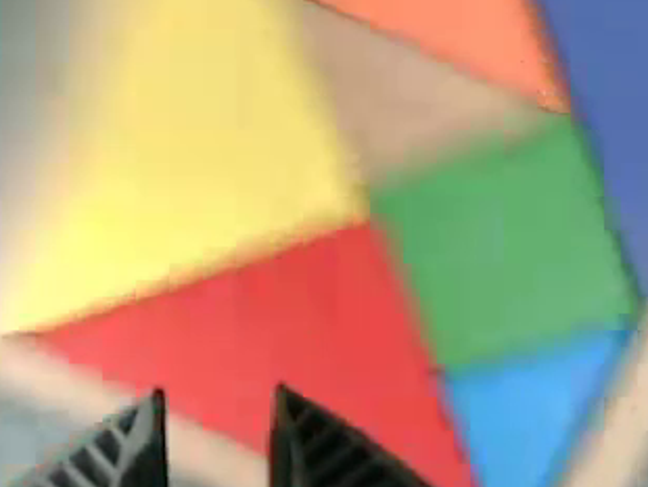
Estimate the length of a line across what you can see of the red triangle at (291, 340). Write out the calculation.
True size ~ 4.4 cm
Edge pixels: (254, 448), (328, 235)
Size in the image = sqrt((328 - 254)**2 + (448 - 235)**2) = 225 px
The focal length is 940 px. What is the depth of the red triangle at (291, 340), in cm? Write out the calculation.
Distance = focal length * true size / size in the image = 940 * 4.4 / 225 = 18.4 cm
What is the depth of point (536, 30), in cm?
15.2
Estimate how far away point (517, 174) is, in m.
0.16
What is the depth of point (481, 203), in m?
0.16
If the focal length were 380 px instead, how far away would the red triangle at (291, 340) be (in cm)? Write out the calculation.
Distance = focal length * true size / size in the image = 380 * 4.4 / 225 = 7.4 cm
